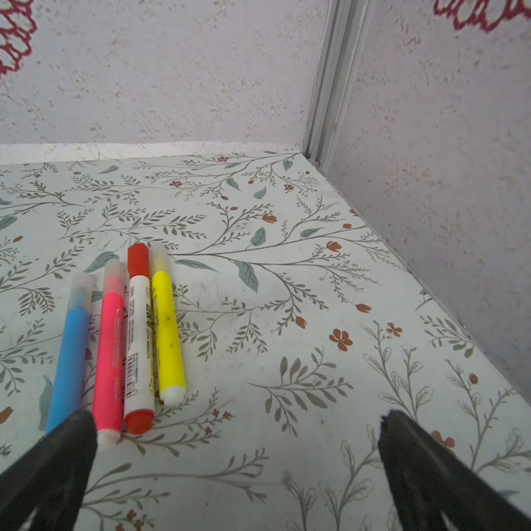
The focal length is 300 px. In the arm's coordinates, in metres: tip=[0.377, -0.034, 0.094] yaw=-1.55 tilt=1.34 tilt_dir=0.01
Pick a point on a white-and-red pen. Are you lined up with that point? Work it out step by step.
White-and-red pen: at (138, 340)
Where the gripper would land if lowered vertically: (231, 504)
Gap right in the image ~ -0.062 m
Gap up in the image ~ 0.076 m
Image right, in the arm's axes = (cos(yaw), sin(yaw)) = (cos(-1.55), sin(-1.55)) = (0.021, -1.000)
Image up, in the arm's axes = (-sin(yaw), cos(yaw)) = (1.000, 0.021)
Move = gap right * image right + gap up * image up = -0.062 * (0.021, -1.000) + 0.076 * (1.000, 0.021) = (0.075, 0.064) m
New position = tip + move = (0.377, -0.034) + (0.075, 0.064) = (0.452, 0.030) m
Distance to move = sqrt(0.075**2 + 0.064**2) = 0.099 m
Lined up (within 0.02 m)? 0.099 >= 0.02, so no
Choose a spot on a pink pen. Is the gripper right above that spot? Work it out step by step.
Pink pen: at (110, 353)
Where the gripper would land if lowered vertically: (231, 504)
Gap right in the image ~ -0.078 m
Gap up in the image ~ 0.069 m
Image right, in the arm's axes = (cos(yaw), sin(yaw)) = (cos(-1.55), sin(-1.55)) = (0.021, -1.000)
Image up, in the arm's axes = (-sin(yaw), cos(yaw)) = (1.000, 0.021)
Move = gap right * image right + gap up * image up = -0.078 * (0.021, -1.000) + 0.069 * (1.000, 0.021) = (0.067, 0.079) m
New position = tip + move = (0.377, -0.034) + (0.067, 0.079) = (0.444, 0.045) m
Distance to move = sqrt(0.067**2 + 0.079**2) = 0.104 m
Lined up (within 0.02 m)? 0.104 >= 0.02, so no
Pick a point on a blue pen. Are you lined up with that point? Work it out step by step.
Blue pen: at (69, 359)
Where the gripper would land if lowered vertically: (231, 504)
Gap right in the image ~ -0.101 m
Gap up in the image ~ 0.063 m
Image right, in the arm's axes = (cos(yaw), sin(yaw)) = (cos(-1.55), sin(-1.55)) = (0.021, -1.000)
Image up, in the arm's axes = (-sin(yaw), cos(yaw)) = (1.000, 0.021)
Move = gap right * image right + gap up * image up = -0.101 * (0.021, -1.000) + 0.063 * (1.000, 0.021) = (0.061, 0.102) m
New position = tip + move = (0.377, -0.034) + (0.061, 0.102) = (0.438, 0.068) m
Distance to move = sqrt(0.061**2 + 0.102**2) = 0.119 m
Lined up (within 0.02 m)? 0.119 >= 0.02, so no
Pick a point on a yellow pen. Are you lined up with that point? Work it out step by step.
Yellow pen: at (167, 336)
Where the gripper would land if lowered vertically: (231, 504)
Gap right in the image ~ -0.044 m
Gap up in the image ~ 0.081 m
Image right, in the arm's axes = (cos(yaw), sin(yaw)) = (cos(-1.55), sin(-1.55)) = (0.021, -1.000)
Image up, in the arm's axes = (-sin(yaw), cos(yaw)) = (1.000, 0.021)
Move = gap right * image right + gap up * image up = -0.044 * (0.021, -1.000) + 0.081 * (1.000, 0.021) = (0.080, 0.046) m
New position = tip + move = (0.377, -0.034) + (0.080, 0.046) = (0.457, 0.012) m
Distance to move = sqrt(0.080**2 + 0.046**2) = 0.092 m
Lined up (within 0.02 m)? 0.092 >= 0.02, so no
